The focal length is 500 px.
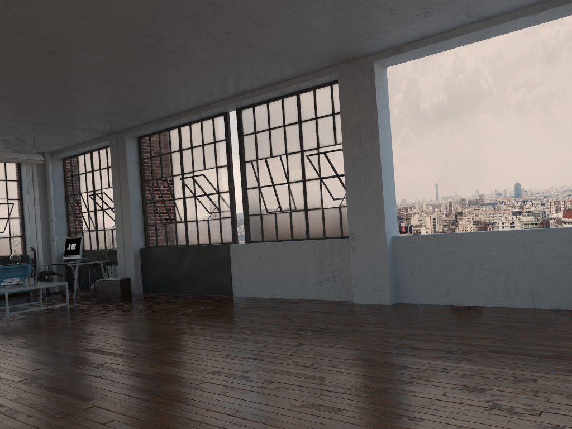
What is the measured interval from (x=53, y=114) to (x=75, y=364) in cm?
534

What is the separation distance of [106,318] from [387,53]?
17.1 feet

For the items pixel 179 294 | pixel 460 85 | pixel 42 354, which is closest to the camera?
pixel 42 354

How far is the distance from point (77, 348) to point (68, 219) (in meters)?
7.68

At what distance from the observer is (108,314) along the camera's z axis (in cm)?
739

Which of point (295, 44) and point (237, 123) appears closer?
point (295, 44)

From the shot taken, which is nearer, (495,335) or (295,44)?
(495,335)

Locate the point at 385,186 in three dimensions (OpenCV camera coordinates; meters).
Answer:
(1.30, -0.55, 6.48)

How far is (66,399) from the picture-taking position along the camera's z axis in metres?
3.45

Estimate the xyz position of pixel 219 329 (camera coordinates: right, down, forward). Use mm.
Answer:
(-749, 1142, 5602)

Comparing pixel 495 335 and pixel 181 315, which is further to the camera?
pixel 181 315

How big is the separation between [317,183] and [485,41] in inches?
1075

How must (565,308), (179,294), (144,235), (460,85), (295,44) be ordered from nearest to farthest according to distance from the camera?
(565,308), (295,44), (179,294), (144,235), (460,85)

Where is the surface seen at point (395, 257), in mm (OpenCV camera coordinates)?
(1446, 383, 6555)

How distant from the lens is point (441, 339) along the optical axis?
4.43 meters

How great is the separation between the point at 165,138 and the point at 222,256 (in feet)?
9.09

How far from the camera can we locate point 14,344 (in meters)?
5.57

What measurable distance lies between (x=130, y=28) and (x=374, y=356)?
403cm

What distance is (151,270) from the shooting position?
9804 mm

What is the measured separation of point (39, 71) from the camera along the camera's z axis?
20.3ft

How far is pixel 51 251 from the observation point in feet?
38.0

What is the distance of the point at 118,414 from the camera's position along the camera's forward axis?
3.08 meters

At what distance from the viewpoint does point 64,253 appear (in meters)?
10.8
